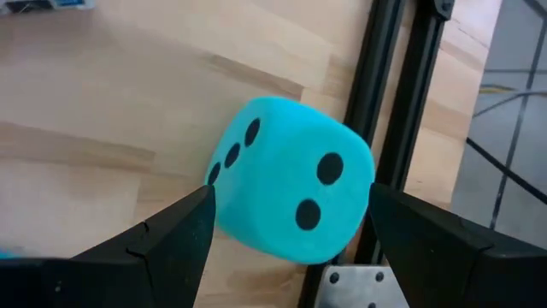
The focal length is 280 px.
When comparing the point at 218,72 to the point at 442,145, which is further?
the point at 442,145

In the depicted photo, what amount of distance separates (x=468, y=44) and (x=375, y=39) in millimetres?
142

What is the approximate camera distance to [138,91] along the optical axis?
0.591 ft

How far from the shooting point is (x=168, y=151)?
0.629 feet

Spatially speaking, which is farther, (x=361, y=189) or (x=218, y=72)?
(x=218, y=72)

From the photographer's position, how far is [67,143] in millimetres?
166

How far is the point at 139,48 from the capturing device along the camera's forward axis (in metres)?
0.177

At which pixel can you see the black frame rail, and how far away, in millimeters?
(370, 85), 241 millimeters

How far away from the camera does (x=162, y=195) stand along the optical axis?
0.193 m

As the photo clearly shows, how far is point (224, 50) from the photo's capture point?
200 millimetres

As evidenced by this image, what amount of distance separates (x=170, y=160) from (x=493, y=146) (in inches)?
92.19

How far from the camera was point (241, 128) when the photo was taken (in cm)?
17.3

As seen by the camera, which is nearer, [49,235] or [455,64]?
[49,235]

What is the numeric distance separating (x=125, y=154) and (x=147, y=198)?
3.3 centimetres

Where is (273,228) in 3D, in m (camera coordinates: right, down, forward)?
(0.001, 0.040, 0.144)

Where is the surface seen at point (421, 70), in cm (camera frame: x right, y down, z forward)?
(14.2, -7.7, 26.3)

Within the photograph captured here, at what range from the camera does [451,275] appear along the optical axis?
0.215ft

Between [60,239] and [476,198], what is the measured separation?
2310mm
